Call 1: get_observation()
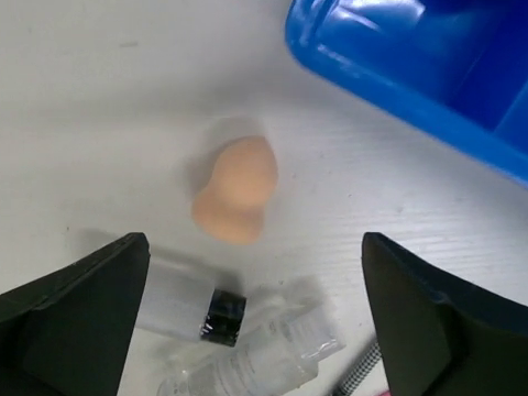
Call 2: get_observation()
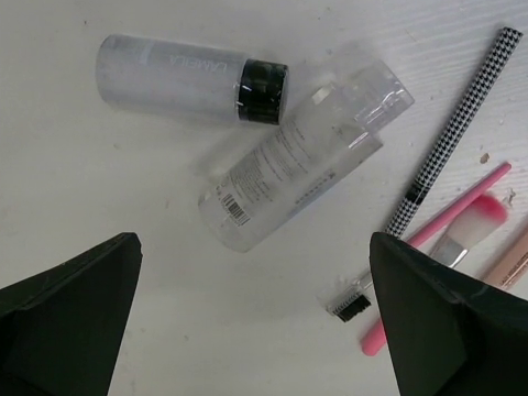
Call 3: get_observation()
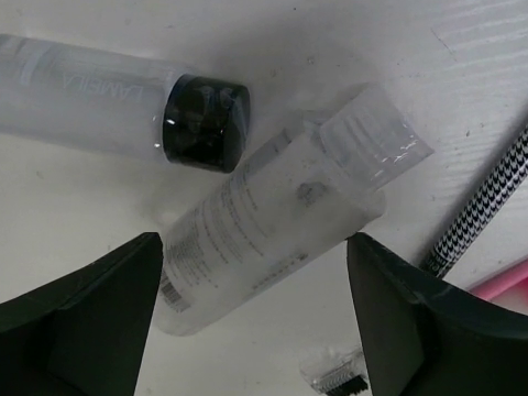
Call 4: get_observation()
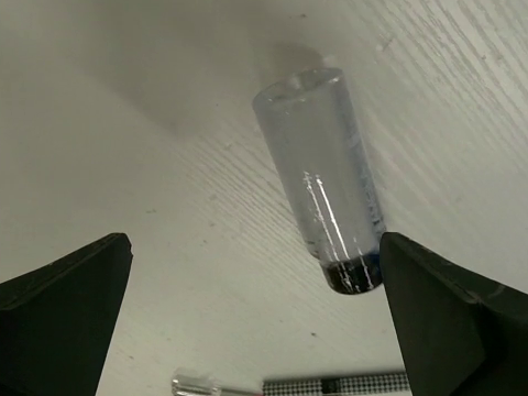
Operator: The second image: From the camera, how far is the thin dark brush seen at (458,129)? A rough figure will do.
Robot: About 0.22 m.
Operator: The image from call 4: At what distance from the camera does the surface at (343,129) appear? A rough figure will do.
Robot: About 0.16 m.
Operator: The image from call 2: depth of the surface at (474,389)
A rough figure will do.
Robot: About 0.07 m.
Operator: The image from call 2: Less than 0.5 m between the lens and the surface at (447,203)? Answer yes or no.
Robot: Yes.
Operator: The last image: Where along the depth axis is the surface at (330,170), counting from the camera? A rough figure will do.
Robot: About 0.16 m.
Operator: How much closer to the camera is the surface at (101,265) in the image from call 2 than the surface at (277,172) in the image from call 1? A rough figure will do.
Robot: 0.10 m.
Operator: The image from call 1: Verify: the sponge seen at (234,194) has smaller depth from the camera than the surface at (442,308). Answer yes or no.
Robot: No.
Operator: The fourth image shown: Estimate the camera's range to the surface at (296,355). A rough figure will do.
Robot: About 0.24 m.
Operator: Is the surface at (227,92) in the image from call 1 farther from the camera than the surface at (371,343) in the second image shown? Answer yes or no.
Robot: No.
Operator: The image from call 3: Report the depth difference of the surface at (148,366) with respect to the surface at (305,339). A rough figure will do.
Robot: About 0.04 m.
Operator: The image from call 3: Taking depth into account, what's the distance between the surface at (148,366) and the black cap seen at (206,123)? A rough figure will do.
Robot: About 0.17 m.
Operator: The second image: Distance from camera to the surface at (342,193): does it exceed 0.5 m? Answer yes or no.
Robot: No.
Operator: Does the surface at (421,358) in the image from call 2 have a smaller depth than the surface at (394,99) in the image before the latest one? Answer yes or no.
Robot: Yes.
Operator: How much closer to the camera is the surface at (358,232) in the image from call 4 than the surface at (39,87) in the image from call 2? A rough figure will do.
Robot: 0.08 m.
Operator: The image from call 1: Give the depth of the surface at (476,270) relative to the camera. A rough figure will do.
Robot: About 0.25 m.
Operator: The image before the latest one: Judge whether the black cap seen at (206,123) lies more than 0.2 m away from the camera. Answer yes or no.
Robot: No.
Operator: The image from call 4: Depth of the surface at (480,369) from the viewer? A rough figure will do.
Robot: About 0.08 m.
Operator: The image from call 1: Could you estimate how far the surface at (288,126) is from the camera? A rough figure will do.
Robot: About 0.23 m.
